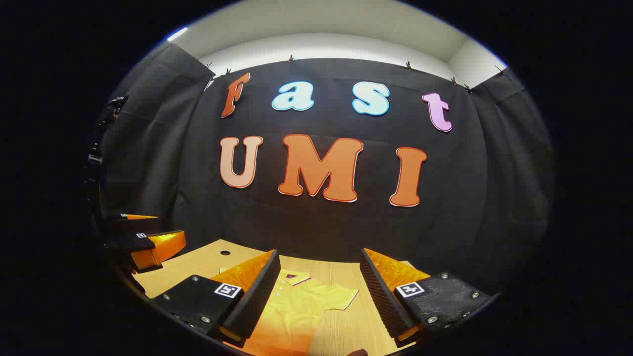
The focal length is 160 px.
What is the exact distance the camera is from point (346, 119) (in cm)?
66.4

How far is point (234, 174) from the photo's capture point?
0.73 m

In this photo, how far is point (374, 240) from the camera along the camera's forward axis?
2.223 feet

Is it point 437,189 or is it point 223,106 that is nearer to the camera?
point 437,189

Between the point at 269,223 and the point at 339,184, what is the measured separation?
1.306 feet

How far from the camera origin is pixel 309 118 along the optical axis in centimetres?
68.3

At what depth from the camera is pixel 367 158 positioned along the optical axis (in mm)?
652

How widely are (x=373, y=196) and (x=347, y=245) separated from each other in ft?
0.97

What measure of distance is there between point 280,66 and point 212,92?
46.7cm

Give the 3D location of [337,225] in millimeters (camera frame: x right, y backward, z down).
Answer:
(87, -690, 224)

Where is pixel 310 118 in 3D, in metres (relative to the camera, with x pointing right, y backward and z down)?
(-0.032, -0.682, -0.332)

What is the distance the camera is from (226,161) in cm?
72.9

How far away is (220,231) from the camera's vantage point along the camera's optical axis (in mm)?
745

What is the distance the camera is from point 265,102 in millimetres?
712

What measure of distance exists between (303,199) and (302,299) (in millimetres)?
467

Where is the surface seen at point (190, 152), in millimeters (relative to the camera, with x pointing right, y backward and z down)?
(-704, -655, -189)

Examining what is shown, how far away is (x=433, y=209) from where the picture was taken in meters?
0.63

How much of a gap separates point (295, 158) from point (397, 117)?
538 mm

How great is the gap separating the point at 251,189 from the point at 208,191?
0.891 feet

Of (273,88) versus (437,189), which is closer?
(437,189)
